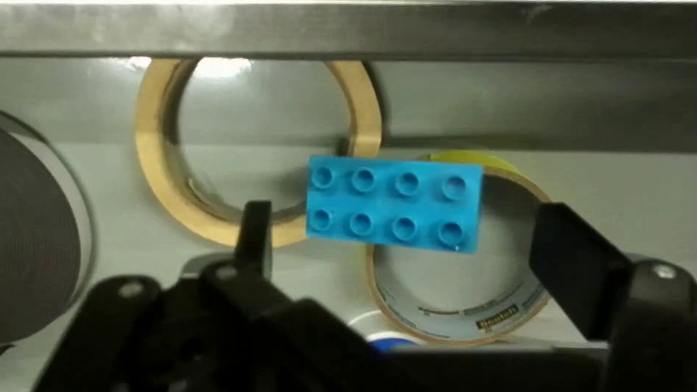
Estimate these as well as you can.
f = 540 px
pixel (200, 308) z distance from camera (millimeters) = 110
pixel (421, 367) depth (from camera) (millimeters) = 79
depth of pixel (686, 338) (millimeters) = 94
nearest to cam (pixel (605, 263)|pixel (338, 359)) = pixel (338, 359)
